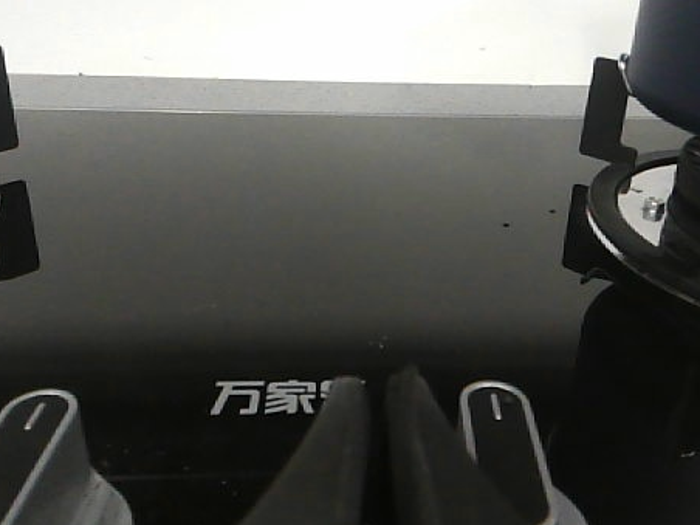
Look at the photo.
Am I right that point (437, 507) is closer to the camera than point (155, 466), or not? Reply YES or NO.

YES

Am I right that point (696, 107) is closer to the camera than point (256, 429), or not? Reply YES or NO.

NO

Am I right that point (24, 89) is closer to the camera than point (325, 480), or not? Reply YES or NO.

NO

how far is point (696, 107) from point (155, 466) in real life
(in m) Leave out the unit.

0.211

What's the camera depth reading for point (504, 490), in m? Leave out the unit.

0.135

